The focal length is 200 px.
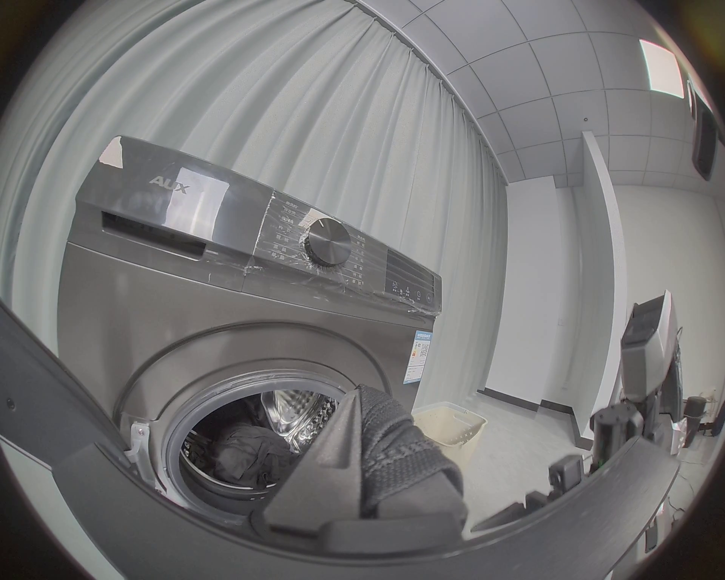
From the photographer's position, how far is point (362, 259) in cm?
28.1

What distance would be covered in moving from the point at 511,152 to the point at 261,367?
3254 mm

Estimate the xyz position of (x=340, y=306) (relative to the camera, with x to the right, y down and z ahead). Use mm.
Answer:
(-30, 24, 263)

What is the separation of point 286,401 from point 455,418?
838 mm

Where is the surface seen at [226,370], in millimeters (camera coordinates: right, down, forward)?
(-157, 94, 189)

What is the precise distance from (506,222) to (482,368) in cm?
196.6

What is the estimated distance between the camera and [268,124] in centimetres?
55.9

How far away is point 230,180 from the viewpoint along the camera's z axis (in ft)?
0.56

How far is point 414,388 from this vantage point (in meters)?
0.39

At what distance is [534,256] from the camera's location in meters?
1.94

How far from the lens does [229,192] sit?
0.17 meters

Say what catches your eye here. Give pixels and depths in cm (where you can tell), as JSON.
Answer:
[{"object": "bunched fabric", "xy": [400, 454]}, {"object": "drum", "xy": [250, 446], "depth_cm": 35.4}]

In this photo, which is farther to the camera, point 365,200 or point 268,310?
point 365,200

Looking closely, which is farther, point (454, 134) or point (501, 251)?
point (501, 251)

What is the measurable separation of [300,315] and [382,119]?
1190 mm

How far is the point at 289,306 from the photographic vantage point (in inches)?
8.71

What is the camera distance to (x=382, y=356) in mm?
324

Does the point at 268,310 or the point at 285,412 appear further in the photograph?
the point at 285,412
